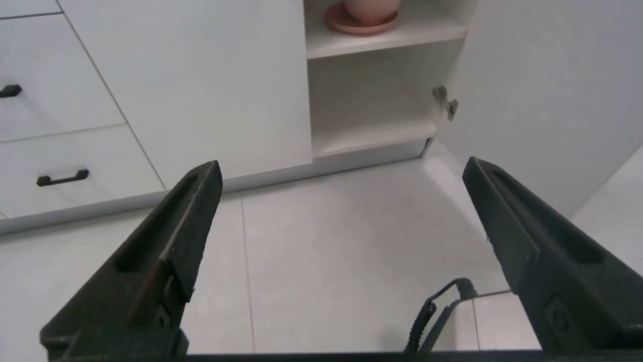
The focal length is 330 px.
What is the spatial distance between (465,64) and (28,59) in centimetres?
84.2

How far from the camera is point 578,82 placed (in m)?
0.538

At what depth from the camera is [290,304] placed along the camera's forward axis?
0.736m

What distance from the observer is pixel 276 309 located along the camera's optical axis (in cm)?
72.8

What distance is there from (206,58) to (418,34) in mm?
445

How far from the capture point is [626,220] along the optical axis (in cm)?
88.4

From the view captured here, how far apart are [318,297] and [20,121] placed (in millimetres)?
679

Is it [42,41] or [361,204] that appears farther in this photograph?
[361,204]

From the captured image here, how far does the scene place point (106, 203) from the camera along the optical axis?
2.817ft

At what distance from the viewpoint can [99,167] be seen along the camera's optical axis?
2.389 feet

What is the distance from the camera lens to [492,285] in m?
0.754

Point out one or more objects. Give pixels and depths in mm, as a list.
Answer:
- pale tiled floor (332, 250): 821 mm

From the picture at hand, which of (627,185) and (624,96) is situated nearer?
(624,96)

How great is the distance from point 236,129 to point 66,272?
0.536m

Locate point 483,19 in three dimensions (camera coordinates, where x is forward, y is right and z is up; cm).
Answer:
(67.4, 33.6, 33.9)

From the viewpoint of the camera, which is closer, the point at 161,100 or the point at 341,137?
the point at 161,100

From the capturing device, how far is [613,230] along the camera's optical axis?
0.863 meters

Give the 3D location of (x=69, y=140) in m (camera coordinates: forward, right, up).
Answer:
(0.666, -0.502, 0.091)
